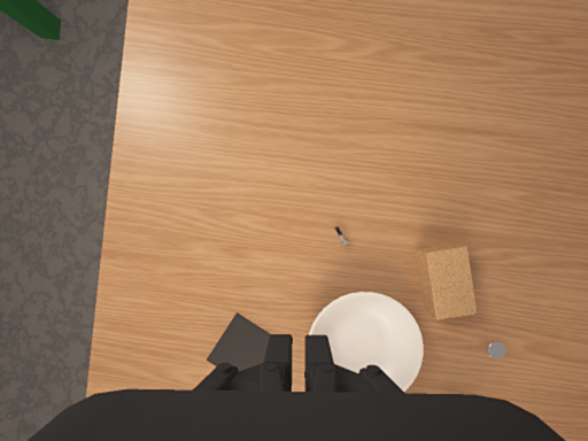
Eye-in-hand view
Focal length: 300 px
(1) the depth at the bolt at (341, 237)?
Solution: about 38.6 cm
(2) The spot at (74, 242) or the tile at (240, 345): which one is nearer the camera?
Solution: the tile at (240, 345)
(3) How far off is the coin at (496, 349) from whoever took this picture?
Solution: about 39.1 cm
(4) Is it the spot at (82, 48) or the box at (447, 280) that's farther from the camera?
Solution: the spot at (82, 48)
